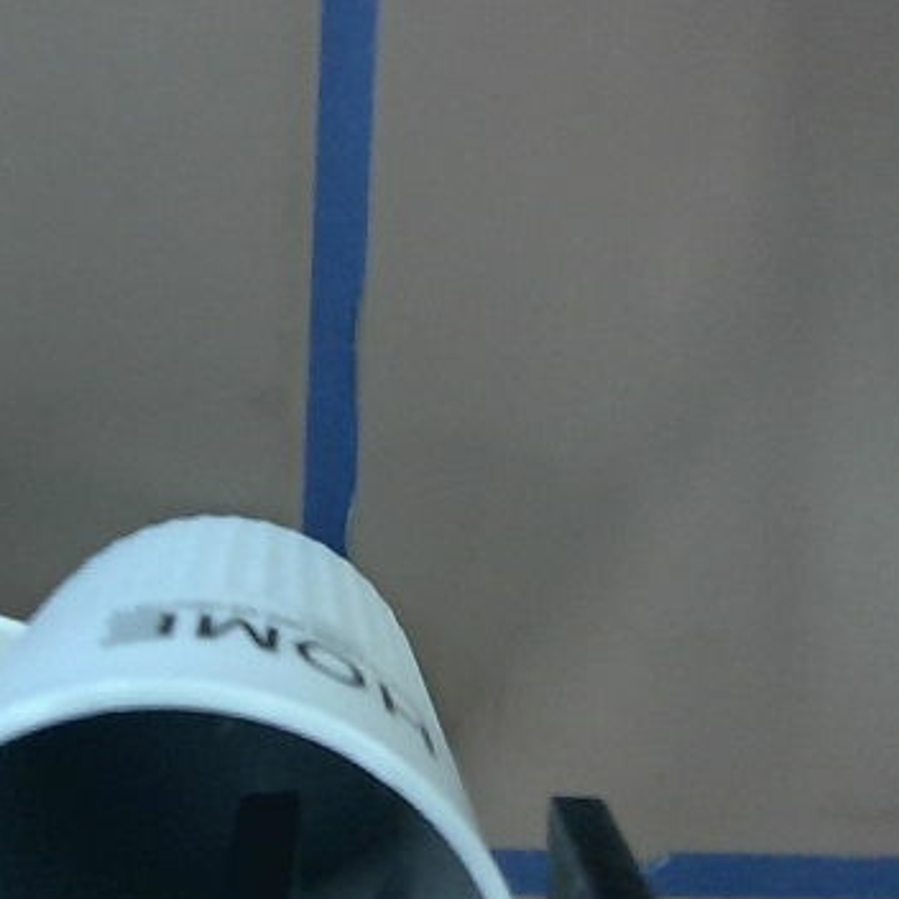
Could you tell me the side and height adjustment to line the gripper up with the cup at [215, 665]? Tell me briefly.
Adjust 2.7 centimeters left and 2.9 centimeters up.
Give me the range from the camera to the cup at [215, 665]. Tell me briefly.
That's 15.6 centimeters.
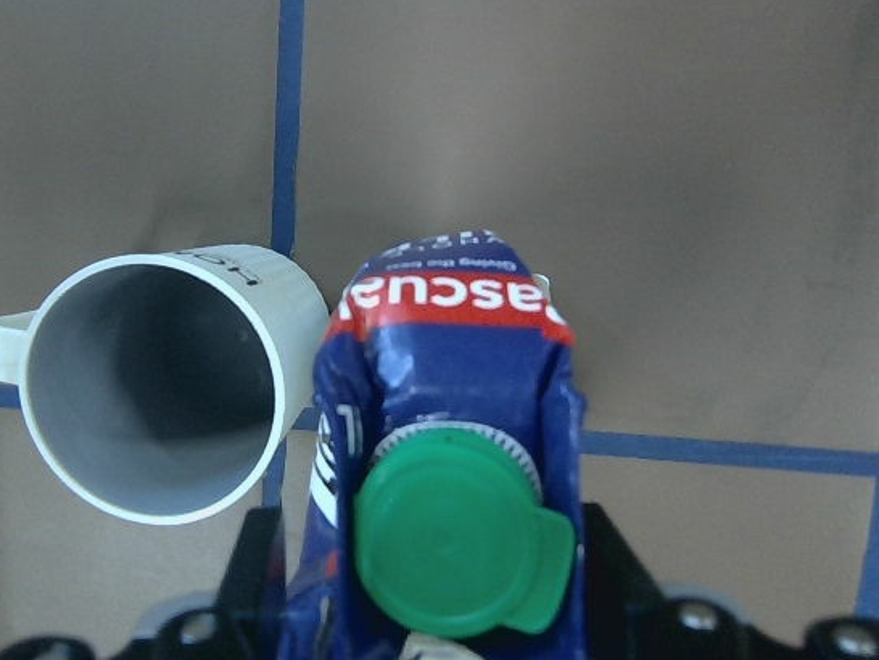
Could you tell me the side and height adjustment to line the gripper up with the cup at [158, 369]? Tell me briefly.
Adjust 9.8 centimeters left and 0.2 centimeters up.
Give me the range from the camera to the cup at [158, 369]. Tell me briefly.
That's 30.9 centimeters.
